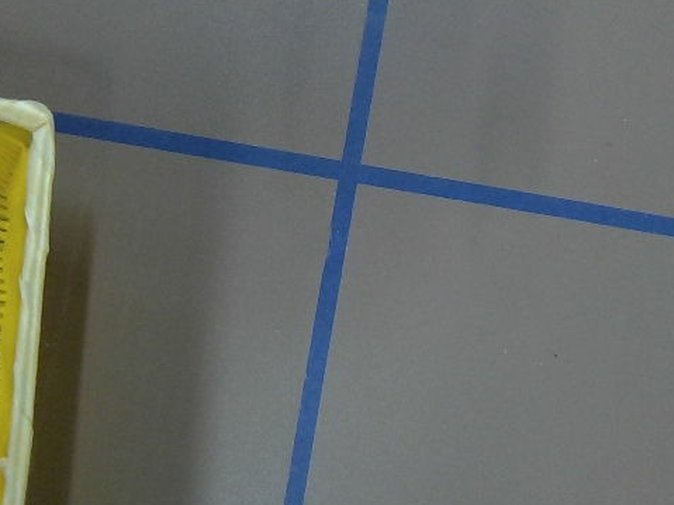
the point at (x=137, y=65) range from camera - 330 millimeters
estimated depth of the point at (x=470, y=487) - 350 millimeters
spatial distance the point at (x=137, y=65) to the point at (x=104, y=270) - 105 millimeters
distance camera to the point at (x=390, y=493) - 347 millimeters
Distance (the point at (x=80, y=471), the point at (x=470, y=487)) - 206 millimeters
